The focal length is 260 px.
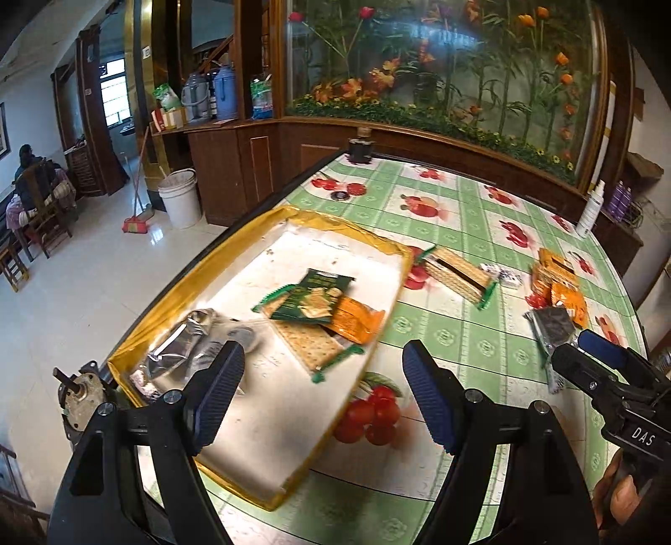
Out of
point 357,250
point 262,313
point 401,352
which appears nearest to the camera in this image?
point 401,352

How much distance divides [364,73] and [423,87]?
0.980 feet

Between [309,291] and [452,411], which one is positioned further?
[309,291]

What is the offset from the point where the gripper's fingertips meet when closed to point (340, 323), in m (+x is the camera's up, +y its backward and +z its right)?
(-0.006, -0.087, 0.015)

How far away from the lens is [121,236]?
1.711 metres

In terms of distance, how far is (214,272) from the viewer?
266mm

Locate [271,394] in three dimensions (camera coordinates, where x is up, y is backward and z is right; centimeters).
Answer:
(-9.9, -19.7, -4.3)

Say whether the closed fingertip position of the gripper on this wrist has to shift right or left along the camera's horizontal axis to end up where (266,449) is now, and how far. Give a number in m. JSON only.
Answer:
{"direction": "left", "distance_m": 0.043}

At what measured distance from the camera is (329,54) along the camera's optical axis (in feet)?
3.206

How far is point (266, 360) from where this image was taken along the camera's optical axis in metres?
0.221

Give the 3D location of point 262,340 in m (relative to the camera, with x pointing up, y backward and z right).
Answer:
(-0.062, -0.236, -0.058)

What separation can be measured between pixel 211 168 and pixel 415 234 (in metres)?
1.473

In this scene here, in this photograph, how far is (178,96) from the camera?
130.0 cm

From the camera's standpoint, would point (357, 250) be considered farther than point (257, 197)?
No

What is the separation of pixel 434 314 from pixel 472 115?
49.02 inches

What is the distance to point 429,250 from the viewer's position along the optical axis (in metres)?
0.320

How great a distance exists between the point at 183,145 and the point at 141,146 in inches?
16.84

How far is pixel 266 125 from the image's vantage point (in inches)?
48.91

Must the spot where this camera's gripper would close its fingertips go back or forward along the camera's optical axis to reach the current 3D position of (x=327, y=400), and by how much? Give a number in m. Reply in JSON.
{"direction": "forward", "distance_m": 0.064}

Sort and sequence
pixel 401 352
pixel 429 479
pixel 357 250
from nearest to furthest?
pixel 429 479 < pixel 401 352 < pixel 357 250

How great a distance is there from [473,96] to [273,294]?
135.2cm

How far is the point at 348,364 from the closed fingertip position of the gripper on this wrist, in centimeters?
10.0

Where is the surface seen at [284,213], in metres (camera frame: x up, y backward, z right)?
(0.083, -0.335, -0.050)

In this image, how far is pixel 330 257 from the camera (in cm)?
32.5

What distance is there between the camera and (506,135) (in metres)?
0.922

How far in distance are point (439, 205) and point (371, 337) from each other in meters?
0.354

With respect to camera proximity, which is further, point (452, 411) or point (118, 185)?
point (118, 185)
